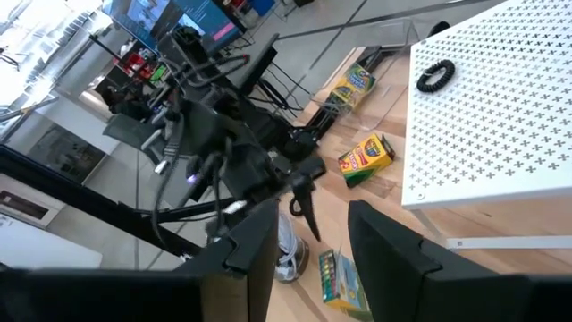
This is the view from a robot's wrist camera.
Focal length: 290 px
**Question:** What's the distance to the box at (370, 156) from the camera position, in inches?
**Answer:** 23.0

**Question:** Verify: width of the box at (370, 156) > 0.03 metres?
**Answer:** yes

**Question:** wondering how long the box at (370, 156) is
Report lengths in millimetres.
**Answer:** 112

